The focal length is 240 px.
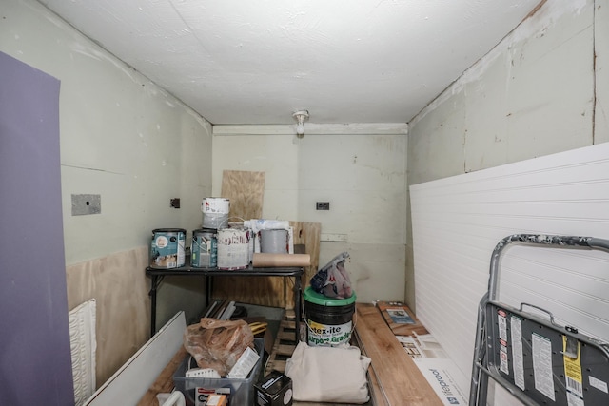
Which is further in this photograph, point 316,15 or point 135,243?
point 135,243

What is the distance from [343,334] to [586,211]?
155cm

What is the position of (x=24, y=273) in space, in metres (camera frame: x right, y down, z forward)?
(-1.07, 0.27, 0.91)

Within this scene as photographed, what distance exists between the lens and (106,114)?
1.33 m

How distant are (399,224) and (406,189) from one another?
387 millimetres

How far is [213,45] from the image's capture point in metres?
1.26

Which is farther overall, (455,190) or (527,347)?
(455,190)

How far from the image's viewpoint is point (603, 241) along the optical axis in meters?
0.68

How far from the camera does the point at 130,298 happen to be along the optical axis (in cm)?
150

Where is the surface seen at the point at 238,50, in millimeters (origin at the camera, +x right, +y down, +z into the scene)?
(-363, -835, 1311)

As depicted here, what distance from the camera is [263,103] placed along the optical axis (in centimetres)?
204

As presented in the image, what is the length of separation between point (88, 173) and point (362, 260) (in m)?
2.35

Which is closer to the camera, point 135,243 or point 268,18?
point 268,18

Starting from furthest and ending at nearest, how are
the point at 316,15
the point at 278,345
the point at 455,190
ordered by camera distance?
the point at 278,345
the point at 455,190
the point at 316,15

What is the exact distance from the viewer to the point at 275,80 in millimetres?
1637

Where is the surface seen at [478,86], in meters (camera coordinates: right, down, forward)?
(1.03, -0.69, 1.42)

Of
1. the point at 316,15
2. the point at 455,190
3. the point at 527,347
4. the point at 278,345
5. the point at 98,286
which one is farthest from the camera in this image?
the point at 278,345

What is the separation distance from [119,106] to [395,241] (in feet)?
8.50

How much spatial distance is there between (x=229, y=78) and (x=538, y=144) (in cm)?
173

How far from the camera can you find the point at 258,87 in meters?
1.74

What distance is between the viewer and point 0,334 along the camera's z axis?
2.75 ft

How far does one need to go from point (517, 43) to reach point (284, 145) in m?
1.96

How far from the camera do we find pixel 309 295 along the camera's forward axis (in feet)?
6.15
